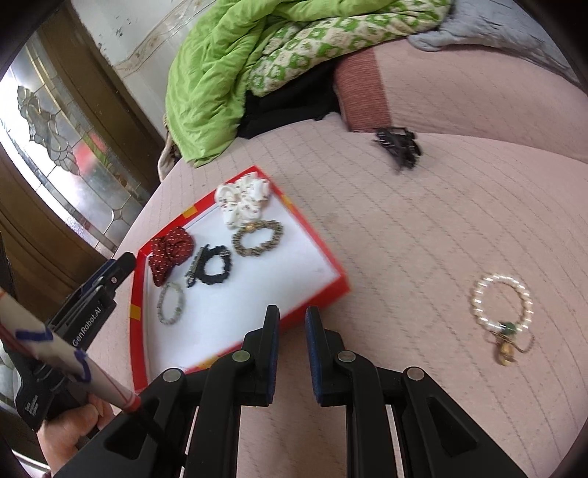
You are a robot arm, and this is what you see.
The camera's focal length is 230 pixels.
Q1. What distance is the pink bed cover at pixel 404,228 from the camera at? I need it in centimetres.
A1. about 22.1 centimetres

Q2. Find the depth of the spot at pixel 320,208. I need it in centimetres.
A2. about 28.3 centimetres

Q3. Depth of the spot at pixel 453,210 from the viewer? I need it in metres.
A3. about 0.207 metres

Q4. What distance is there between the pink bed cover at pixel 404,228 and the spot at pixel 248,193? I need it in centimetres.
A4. about 19.8 centimetres

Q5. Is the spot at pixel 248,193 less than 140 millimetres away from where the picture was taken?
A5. no

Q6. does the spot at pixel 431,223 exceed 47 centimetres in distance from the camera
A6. no

